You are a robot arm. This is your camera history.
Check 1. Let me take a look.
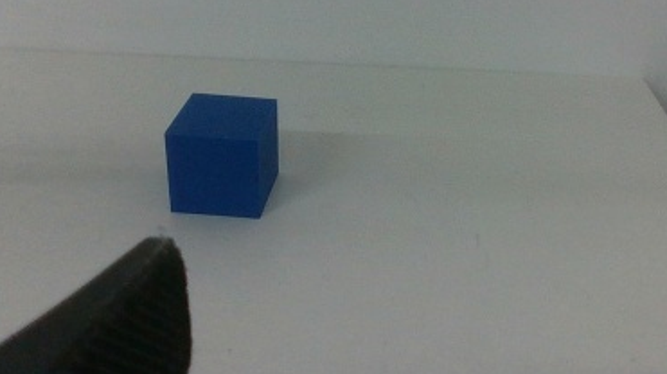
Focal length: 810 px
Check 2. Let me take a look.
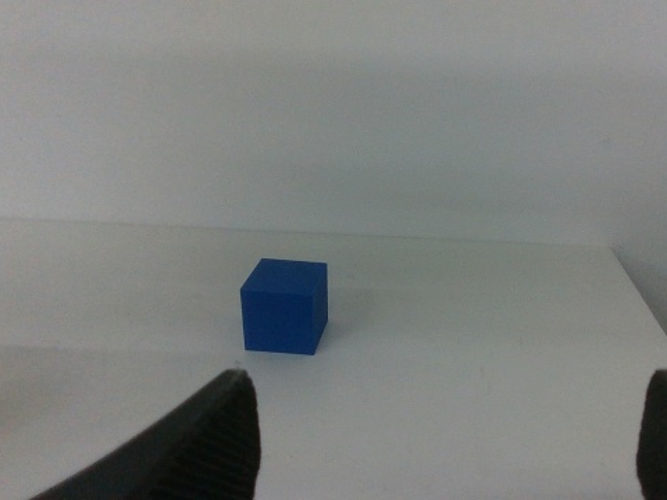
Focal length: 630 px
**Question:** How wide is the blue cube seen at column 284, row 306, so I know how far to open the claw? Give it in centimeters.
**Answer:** 6.4

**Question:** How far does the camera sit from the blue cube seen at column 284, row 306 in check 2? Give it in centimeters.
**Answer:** 43.6

